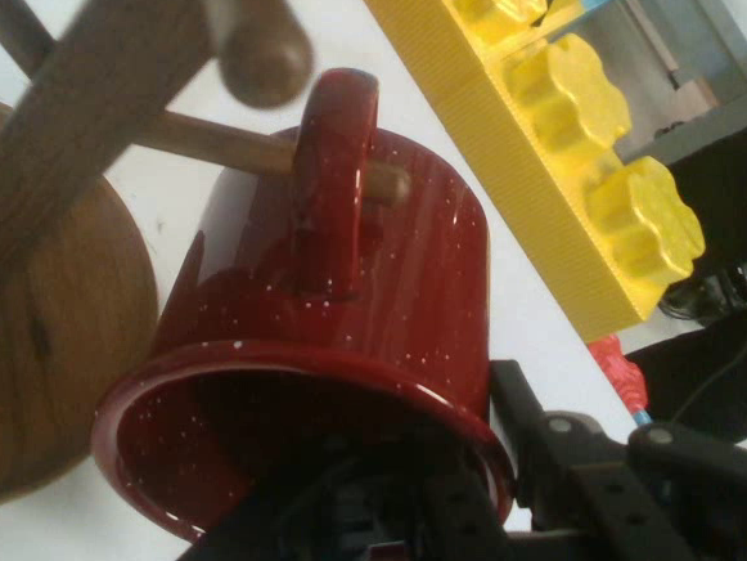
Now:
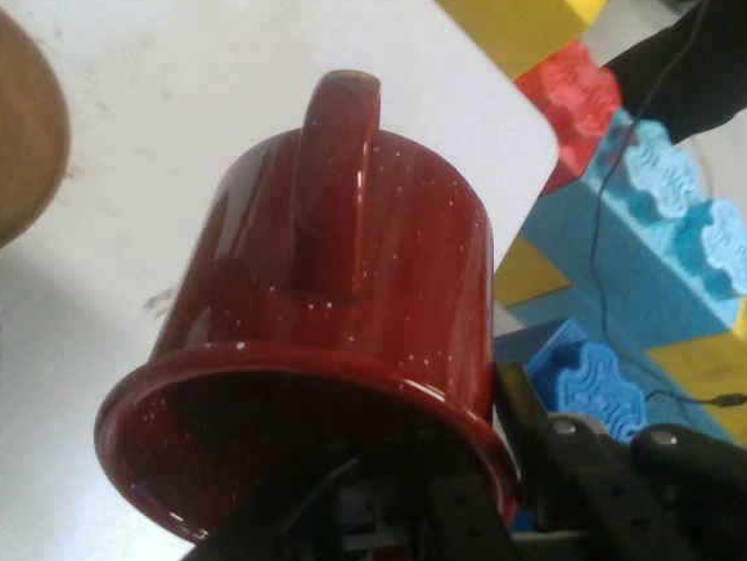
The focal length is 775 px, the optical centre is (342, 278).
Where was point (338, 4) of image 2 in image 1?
hidden
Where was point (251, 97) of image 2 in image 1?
hidden
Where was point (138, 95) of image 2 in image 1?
hidden
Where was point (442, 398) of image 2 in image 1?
moved
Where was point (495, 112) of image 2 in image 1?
[587, 406]
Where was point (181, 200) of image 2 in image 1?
hidden
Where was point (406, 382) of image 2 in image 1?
moved
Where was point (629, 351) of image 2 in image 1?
out of view
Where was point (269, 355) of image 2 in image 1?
moved
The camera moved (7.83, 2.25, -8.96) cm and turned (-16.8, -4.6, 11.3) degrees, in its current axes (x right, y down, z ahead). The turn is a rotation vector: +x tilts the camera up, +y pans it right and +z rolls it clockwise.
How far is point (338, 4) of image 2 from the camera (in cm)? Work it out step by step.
In image 1: hidden, so can't triangulate
Estimated depth ≈ 50.8 cm
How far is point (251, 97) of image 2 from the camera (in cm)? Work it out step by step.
In image 1: hidden, so can't triangulate
Estimated depth ≈ 45.7 cm
